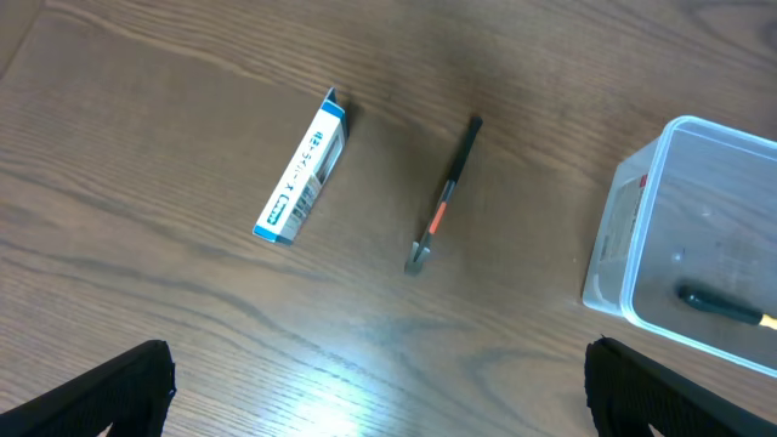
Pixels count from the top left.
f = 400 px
**Question:** Swinging the camera right or left: which one points it more away from the container seen at (688, 219)?
**Answer:** left

**Question:** Counting pixel columns from the left edge, does the container seen at (688, 219) come after the middle column?
**Answer:** yes

